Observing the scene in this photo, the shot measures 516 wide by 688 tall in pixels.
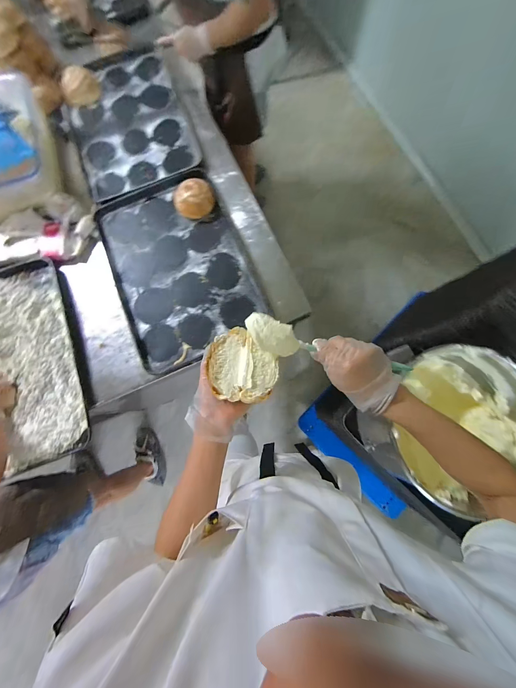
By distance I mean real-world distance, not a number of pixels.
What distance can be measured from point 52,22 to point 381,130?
1967 millimetres

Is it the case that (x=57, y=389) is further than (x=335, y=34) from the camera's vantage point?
No

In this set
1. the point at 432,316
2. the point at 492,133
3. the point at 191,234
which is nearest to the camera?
the point at 191,234

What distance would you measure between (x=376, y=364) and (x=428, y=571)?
22.7 centimetres

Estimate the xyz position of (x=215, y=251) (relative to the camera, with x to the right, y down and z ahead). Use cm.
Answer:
(-13.1, -28.6, 81.5)

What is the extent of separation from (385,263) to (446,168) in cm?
77.9

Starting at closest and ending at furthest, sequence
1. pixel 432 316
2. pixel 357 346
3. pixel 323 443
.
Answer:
pixel 357 346 < pixel 432 316 < pixel 323 443

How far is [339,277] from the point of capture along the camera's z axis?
1.532 m

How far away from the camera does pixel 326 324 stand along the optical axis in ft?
5.170

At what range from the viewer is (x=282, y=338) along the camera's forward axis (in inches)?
15.67

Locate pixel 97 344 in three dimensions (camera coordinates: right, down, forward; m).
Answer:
(-0.467, 0.002, 0.766)

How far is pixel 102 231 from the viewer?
2.729ft

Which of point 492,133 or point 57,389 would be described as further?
point 492,133

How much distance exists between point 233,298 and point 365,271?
110.5cm

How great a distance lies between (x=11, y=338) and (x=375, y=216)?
1.794 metres

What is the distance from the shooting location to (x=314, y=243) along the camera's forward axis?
1.561 meters

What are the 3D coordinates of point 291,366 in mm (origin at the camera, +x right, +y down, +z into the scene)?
(170, 116, 1344)

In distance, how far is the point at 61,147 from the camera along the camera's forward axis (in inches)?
35.21

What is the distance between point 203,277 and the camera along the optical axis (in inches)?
31.73

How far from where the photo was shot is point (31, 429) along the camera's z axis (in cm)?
68.5

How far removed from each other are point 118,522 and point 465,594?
1477mm

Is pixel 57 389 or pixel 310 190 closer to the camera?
pixel 57 389

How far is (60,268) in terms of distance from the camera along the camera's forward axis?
0.801m
